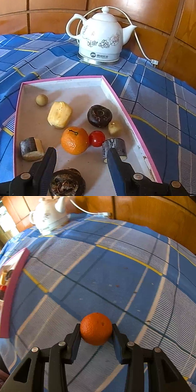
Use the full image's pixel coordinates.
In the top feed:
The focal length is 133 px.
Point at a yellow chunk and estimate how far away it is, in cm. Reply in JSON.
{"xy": [60, 115], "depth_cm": 21.5}
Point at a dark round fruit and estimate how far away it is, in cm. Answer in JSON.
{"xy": [67, 186], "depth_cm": 14.0}
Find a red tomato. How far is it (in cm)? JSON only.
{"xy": [96, 138], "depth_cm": 19.4}
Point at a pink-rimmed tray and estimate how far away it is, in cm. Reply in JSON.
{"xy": [132, 126], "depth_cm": 21.0}
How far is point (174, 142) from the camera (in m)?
0.227
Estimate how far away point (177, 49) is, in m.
0.392
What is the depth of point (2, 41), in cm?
55.4
